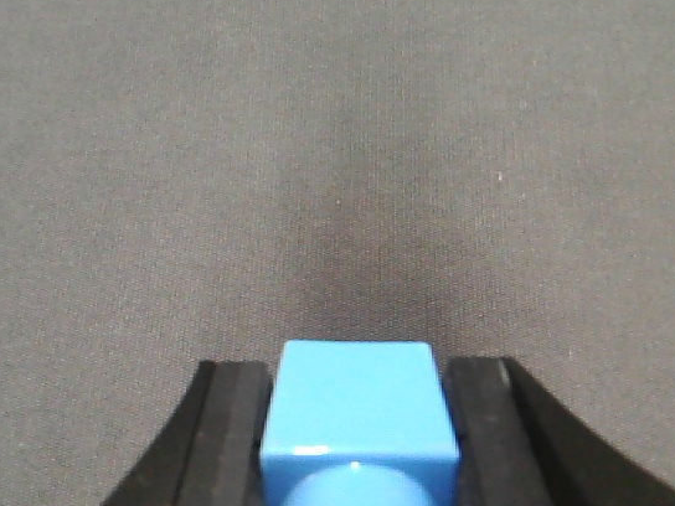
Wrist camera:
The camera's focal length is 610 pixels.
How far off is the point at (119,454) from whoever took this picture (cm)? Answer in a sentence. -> The depth of the point at (119,454) is 28.5 centimeters.
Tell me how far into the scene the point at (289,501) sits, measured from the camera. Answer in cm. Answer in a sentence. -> The point at (289,501) appears at a camera distance of 8.5 centimeters.
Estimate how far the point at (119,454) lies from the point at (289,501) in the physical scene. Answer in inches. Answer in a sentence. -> The direct distance between the point at (289,501) and the point at (119,454) works out to 9.0 inches.
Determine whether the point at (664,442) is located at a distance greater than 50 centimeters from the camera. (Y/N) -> N
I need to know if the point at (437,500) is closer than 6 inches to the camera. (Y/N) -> Y
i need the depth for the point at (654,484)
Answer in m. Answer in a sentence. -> From the lens, the point at (654,484) is about 0.074 meters away.
